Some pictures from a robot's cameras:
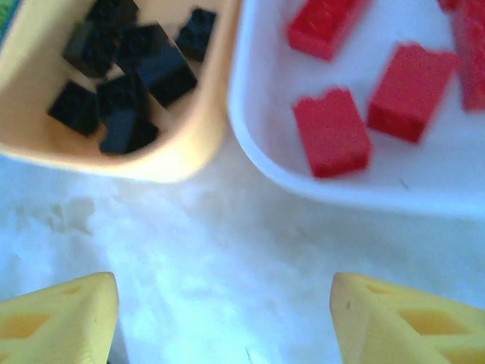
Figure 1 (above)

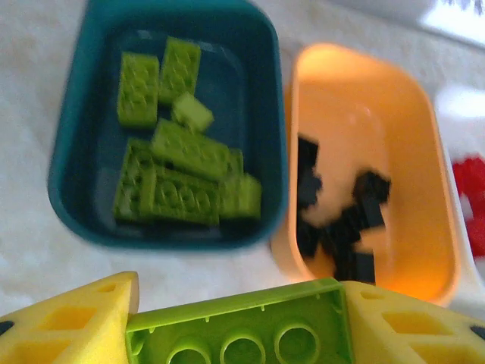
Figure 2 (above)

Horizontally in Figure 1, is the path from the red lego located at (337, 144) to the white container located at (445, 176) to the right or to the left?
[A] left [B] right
B
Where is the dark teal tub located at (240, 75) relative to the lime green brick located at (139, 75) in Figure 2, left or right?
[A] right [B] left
A
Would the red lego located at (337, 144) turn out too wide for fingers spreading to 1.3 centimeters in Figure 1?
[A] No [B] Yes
B
